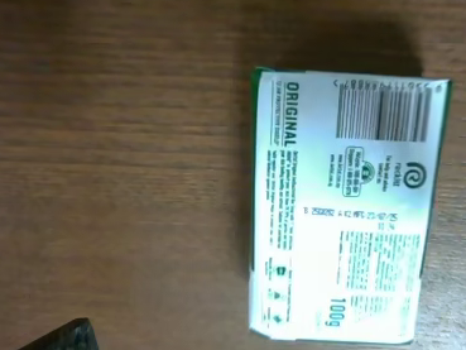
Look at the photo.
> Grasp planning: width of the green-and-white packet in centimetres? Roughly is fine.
5 cm
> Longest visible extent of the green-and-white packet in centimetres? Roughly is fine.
9 cm
